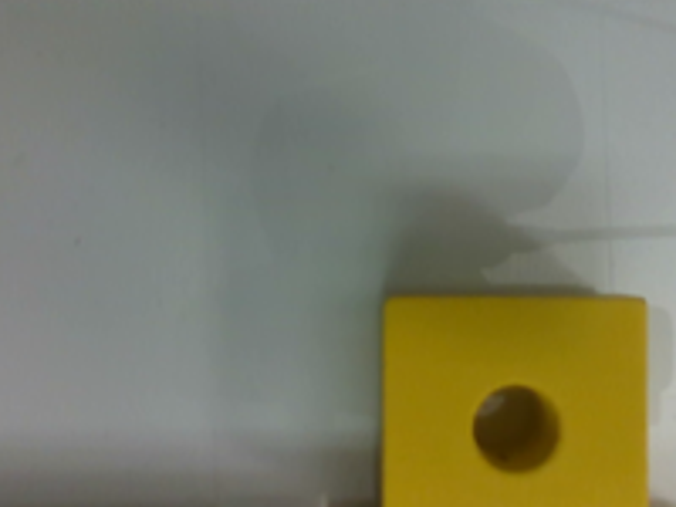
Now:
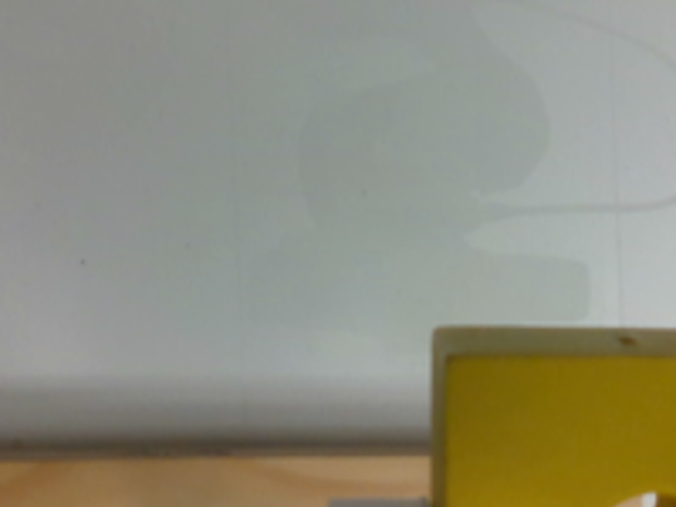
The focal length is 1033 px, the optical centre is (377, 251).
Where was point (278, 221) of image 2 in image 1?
[209, 209]
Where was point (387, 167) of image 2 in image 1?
[364, 134]
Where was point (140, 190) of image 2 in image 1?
[10, 165]
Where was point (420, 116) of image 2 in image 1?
[412, 62]
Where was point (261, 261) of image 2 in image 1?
[185, 267]
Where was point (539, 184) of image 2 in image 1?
[578, 159]
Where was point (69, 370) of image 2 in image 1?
out of view
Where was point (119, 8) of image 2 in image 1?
out of view
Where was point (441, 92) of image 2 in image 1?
[440, 29]
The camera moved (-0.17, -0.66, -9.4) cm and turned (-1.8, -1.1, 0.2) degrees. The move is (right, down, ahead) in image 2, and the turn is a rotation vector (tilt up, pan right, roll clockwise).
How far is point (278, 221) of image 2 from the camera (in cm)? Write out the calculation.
Match in image 1: (209, 209)
Lens distortion: small
Corrected for the turn = (209, 209) rotated by (1.8, 1.1, -0.2) degrees = (229, 177)
Shift in x = 229 - 278 = -49 px
Pixels from centre = 229 - 377 = -148 px
Depth = (focal length × move right - pixels from centre × move ahead) / shift = (1033 × (-0.17) - (-148) × (-9.4)) / (-49) = (-175.61 - 1391.2) / (-49) = -1566.81 / (-49) = 32.0 cm
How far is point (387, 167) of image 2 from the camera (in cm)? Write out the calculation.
Match in image 1: (364, 134)
Lens distortion: small
Corrected for the turn = (364, 134) rotated by (1.8, 1.1, -0.2) degrees = (383, 101)
Shift in y = 101 - 167 = -66 px
Pixels from centre = 101 - 251 = -150 px
Depth = (focal length × move down - pixels from centre × move ahead) / shift = (1033 × (-0.66) - (-150) × (-9.4)) / (-66) = (-681.78 - 1410) / (-66) = -2091.78 / (-66) = 31.7 cm
